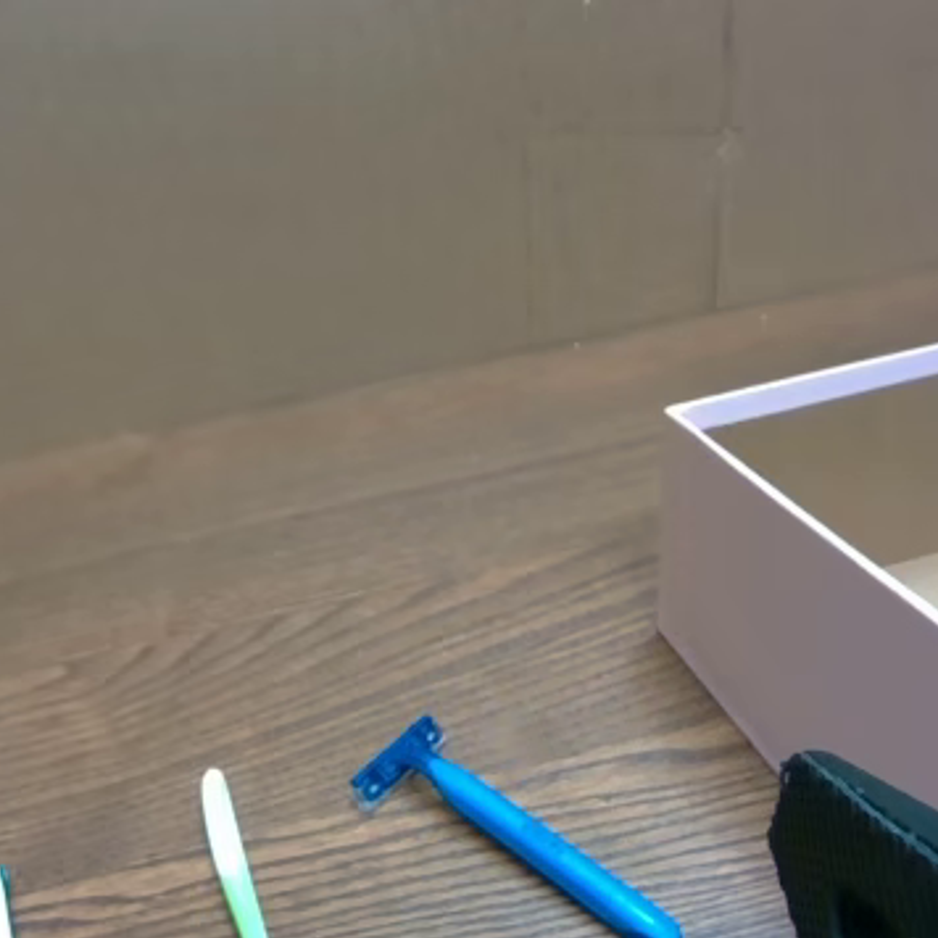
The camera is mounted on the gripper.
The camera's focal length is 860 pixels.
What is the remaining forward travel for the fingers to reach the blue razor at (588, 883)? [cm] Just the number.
10.2
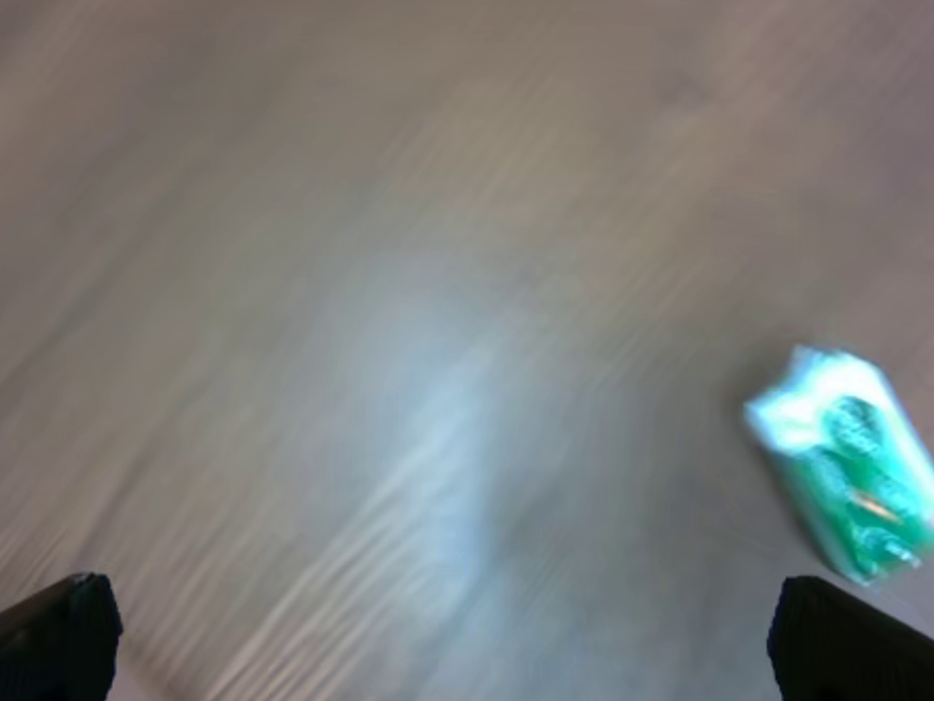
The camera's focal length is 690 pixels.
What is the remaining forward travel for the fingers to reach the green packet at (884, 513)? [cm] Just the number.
17.9
